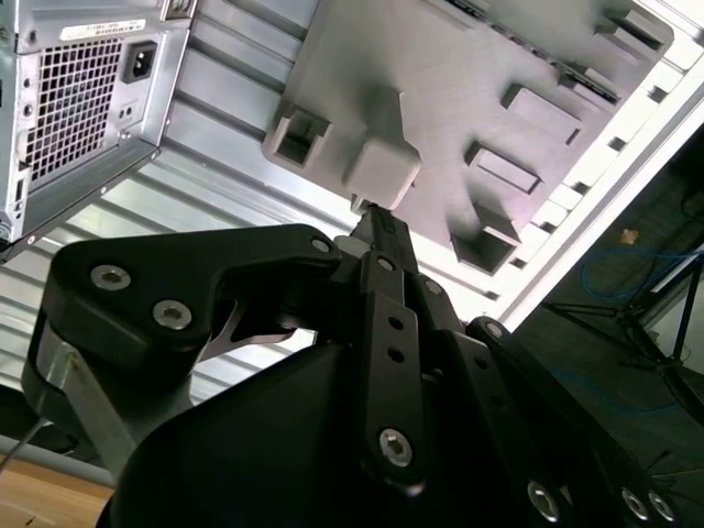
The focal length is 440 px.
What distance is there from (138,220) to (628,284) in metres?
1.40

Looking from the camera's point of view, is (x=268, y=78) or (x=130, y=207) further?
(x=130, y=207)

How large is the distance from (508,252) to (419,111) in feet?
0.41

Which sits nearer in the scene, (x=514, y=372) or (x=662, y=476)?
(x=514, y=372)

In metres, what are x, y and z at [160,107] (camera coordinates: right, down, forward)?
(-0.141, -0.114, 0.320)

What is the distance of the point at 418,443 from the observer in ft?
0.22

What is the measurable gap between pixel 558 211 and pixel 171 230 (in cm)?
33.2

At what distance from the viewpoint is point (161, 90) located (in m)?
0.31

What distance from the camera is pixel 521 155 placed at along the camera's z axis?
327 millimetres

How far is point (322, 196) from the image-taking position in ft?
1.18

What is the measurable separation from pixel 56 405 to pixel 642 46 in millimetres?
339

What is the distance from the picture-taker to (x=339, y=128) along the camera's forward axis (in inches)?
12.81

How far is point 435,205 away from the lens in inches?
13.86

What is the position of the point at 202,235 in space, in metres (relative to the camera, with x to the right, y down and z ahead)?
(-0.033, -0.006, 0.098)

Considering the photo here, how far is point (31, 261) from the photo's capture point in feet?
1.35

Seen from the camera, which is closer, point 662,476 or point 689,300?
point 689,300

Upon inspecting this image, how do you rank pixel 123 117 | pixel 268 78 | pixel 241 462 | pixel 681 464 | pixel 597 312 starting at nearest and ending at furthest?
1. pixel 241 462
2. pixel 123 117
3. pixel 268 78
4. pixel 597 312
5. pixel 681 464

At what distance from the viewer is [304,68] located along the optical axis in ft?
1.00

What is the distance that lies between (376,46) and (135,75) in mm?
159

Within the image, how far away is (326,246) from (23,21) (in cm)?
13.7

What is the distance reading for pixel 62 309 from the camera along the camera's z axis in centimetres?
7.2

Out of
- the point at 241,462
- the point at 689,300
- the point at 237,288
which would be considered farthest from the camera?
the point at 689,300

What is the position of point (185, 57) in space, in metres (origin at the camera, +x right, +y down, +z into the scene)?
(-0.119, -0.146, 0.312)
